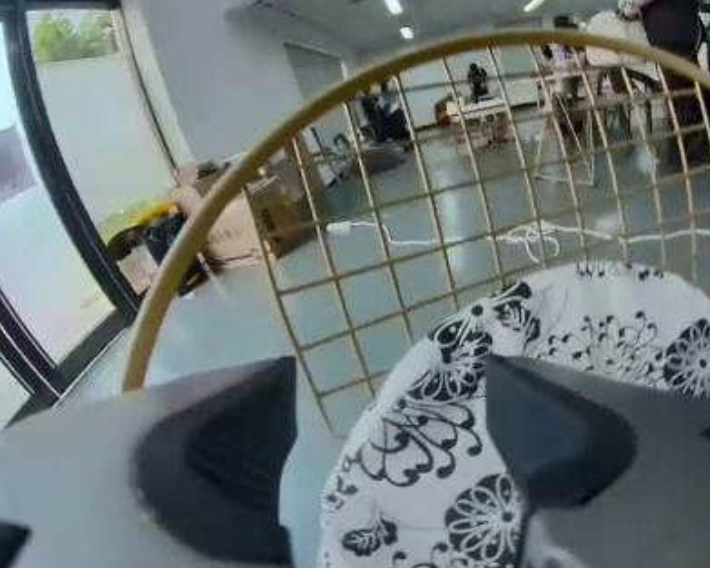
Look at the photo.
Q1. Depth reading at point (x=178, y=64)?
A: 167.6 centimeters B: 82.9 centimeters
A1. A: 167.6 centimeters

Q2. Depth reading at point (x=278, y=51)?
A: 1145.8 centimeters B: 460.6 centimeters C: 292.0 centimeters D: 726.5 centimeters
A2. C: 292.0 centimeters

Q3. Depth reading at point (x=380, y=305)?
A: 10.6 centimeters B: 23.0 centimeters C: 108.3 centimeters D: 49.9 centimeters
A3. C: 108.3 centimeters

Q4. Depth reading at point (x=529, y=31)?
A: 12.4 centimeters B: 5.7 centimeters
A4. A: 12.4 centimeters

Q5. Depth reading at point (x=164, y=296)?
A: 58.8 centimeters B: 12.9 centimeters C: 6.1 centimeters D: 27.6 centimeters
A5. B: 12.9 centimeters

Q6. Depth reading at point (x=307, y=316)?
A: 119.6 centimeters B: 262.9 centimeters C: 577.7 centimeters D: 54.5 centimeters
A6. A: 119.6 centimeters

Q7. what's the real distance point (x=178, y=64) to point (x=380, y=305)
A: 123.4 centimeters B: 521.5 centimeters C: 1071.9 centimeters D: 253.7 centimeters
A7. D: 253.7 centimeters

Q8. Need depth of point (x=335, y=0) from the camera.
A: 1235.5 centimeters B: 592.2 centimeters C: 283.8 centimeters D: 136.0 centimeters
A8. C: 283.8 centimeters

